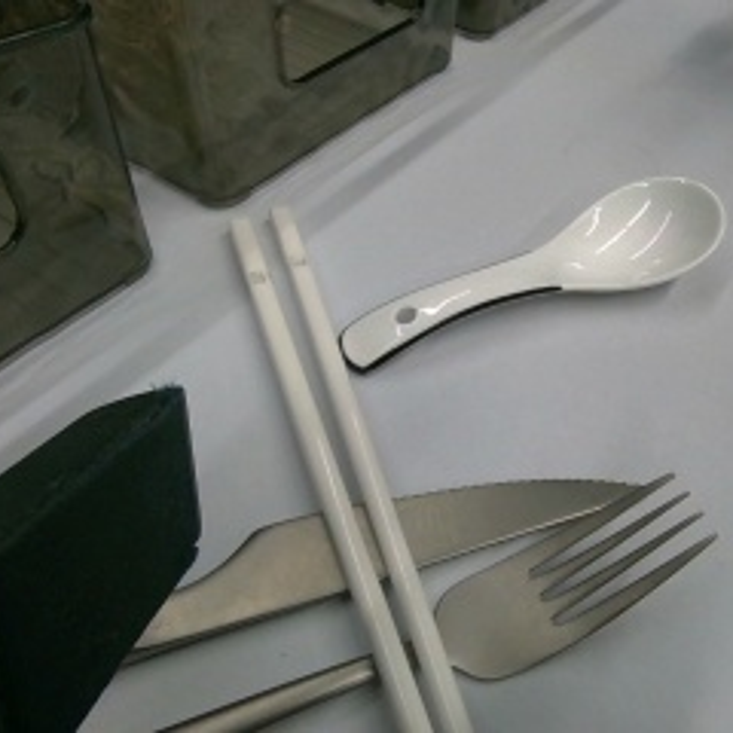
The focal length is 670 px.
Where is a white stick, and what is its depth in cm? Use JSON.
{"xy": [316, 450], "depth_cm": 17.0}
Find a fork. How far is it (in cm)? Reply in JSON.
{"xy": [514, 615], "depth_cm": 15.2}
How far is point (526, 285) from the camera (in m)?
0.204
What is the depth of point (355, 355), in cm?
19.2
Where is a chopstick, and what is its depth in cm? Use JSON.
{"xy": [419, 618], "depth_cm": 14.7}
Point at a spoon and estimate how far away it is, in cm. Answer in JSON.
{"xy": [645, 236], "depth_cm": 22.8}
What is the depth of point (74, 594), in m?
0.064
